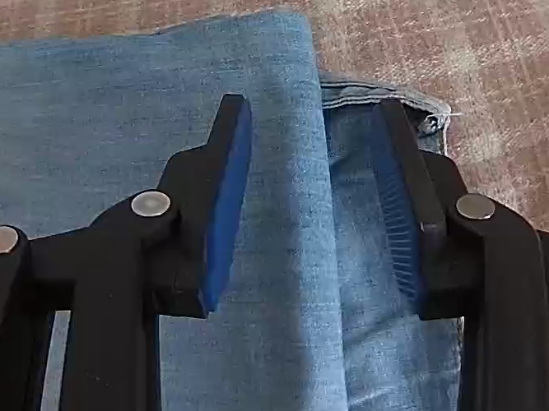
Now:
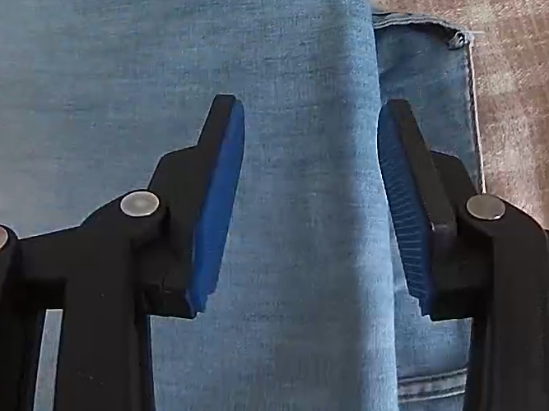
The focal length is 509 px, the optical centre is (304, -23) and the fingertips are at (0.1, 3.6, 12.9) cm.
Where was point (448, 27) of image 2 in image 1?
[418, 105]
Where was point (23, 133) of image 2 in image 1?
out of view
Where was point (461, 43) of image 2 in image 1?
[433, 129]
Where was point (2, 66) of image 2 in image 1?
out of view
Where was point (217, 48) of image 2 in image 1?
[137, 141]
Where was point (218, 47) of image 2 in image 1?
[137, 139]
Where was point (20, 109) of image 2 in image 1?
out of view
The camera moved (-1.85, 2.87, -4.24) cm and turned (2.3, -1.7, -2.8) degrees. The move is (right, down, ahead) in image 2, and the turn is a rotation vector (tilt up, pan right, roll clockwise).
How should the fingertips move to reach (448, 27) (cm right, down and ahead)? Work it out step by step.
Match in image 1: (418, 105)
Lens distortion: small
With the camera's turn undone = (418, 105) rotated by (-2.3, 1.7, 2.8) degrees = (428, 134)
Shift in y = 134 − 27 = 107 px
Pixels from centre = 134 − (-23) = 157 px
Depth = (focal length × move down − pixels from centre × move ahead) ÷ shift = (509 × 2.87 − 157 × (-4.24)) ÷ 107 = (1460.83 − (-665.68)) ÷ 107 = 2126.51 ÷ 107 = 19.9 cm
Right of the camera ≈ 5.8 cm
Down from the camera ≈ 2.0 cm
From the fingertips = (right, down, depth) − fingertips = (5.8, 2.0, 19.9) − (0.1, 3.6, 12.9) = (5.7, -1.6, 7.0) cm
Would closing now pinch that exact spot? no
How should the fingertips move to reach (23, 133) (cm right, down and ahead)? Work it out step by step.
Match in image 1: out of view, so can't triangulate
Estimated depth ≈ 17.8 cm
Right of the camera ≈ -11.5 cm
Down from the camera ≈ 6.4 cm
From the fingertips = (right, down, depth) − fingertips = (-11.5, 6.4, 17.8) − (0.1, 3.6, 12.9) = (-11.6, 2.8, 4.9) cm
Would closing now pinch that exact spot? no
